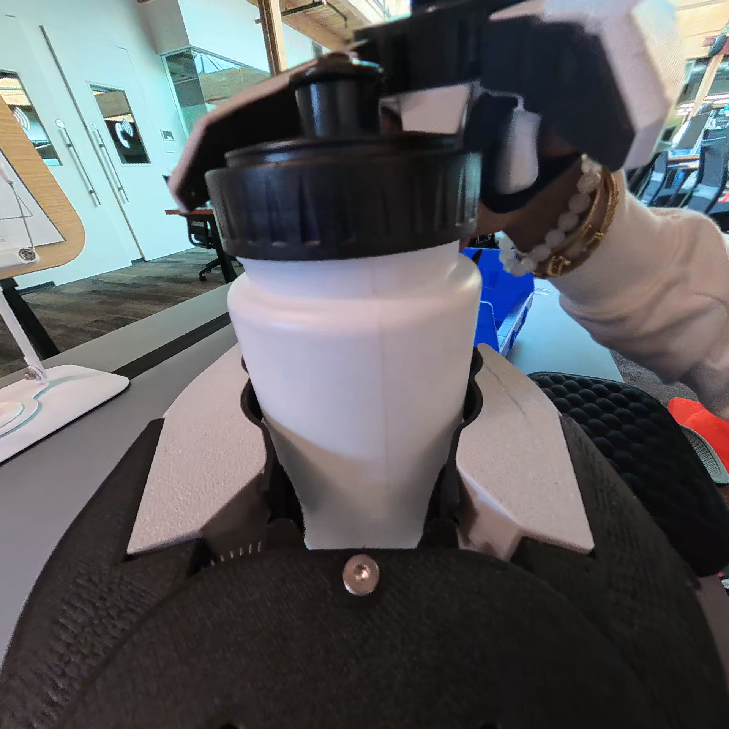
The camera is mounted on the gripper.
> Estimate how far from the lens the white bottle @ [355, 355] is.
6.4 centimeters.
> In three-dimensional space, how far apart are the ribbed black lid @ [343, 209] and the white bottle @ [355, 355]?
2.7 centimeters.
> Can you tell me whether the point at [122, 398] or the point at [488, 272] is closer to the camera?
The point at [122, 398].
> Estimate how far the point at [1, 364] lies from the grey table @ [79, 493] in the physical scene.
276.1 centimeters.
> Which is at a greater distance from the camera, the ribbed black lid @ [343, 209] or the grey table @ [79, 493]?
The grey table.
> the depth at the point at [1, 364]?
199.7 centimeters.
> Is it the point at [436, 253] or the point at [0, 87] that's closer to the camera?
The point at [436, 253].
